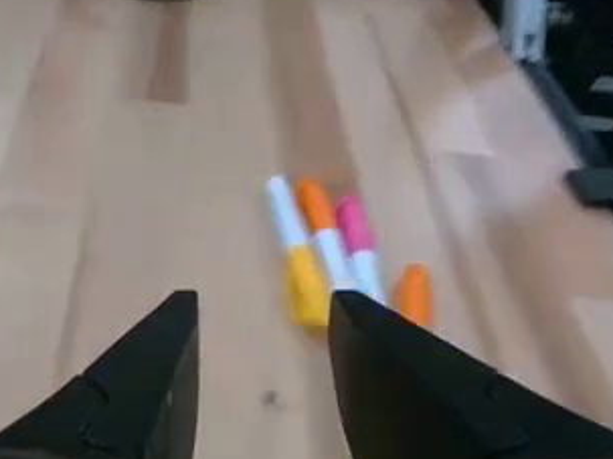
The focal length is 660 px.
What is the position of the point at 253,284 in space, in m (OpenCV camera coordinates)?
(-0.023, 0.023, 0.277)

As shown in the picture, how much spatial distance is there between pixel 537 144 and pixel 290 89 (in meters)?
0.150

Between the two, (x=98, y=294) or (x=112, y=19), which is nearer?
(x=98, y=294)

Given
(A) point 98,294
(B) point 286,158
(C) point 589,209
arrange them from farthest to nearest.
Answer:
1. (C) point 589,209
2. (B) point 286,158
3. (A) point 98,294

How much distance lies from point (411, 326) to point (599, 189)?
0.319m

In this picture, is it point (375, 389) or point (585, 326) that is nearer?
point (375, 389)

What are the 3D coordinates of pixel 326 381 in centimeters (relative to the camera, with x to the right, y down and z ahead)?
(0.7, 5.7, 25.3)

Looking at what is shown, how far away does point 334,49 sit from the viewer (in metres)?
0.439

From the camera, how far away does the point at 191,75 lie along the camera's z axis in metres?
0.378

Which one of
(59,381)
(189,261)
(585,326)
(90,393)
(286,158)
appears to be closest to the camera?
(90,393)

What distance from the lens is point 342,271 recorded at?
28.1 cm

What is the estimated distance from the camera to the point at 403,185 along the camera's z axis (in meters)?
0.351

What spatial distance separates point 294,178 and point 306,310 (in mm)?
89

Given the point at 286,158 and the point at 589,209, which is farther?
the point at 589,209

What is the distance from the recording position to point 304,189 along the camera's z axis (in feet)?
1.038

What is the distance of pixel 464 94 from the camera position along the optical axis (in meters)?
0.434

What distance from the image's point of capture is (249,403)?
237mm

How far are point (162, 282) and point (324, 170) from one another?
0.116 meters

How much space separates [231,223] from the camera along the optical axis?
0.299 m

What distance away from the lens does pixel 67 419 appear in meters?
0.062

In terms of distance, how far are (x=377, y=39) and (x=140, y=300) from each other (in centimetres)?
28.5

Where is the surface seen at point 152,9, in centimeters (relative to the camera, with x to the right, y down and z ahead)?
(-10.2, -14.7, 42.3)

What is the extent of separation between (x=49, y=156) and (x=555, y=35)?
468 millimetres
